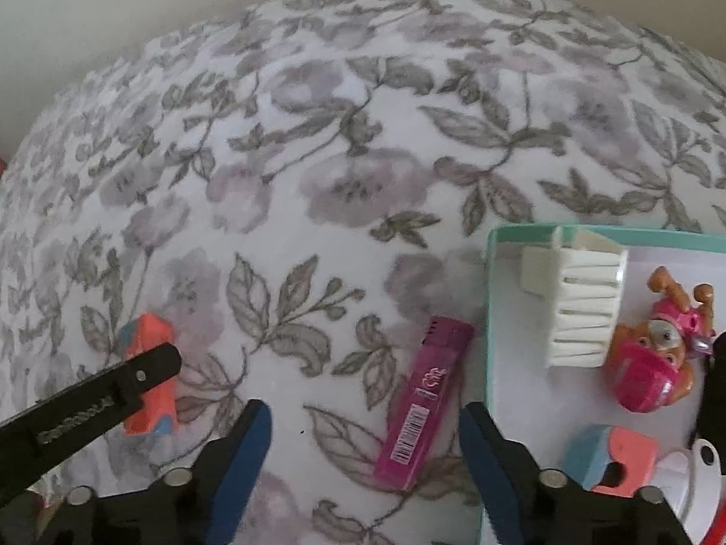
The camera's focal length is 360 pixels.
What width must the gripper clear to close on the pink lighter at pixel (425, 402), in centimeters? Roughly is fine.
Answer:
2 cm.
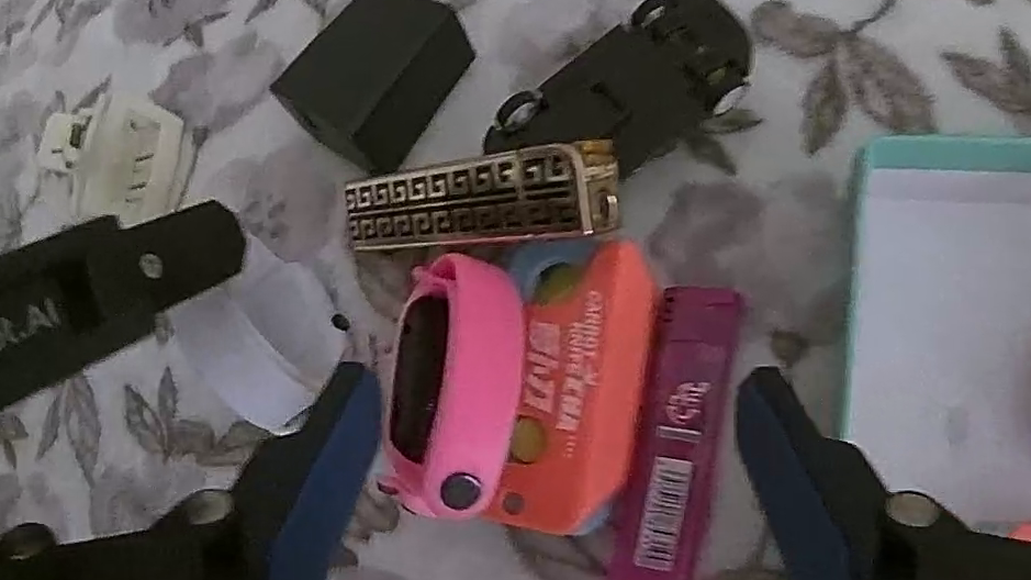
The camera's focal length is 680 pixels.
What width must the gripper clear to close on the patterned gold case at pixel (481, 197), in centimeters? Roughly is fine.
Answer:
2 cm.
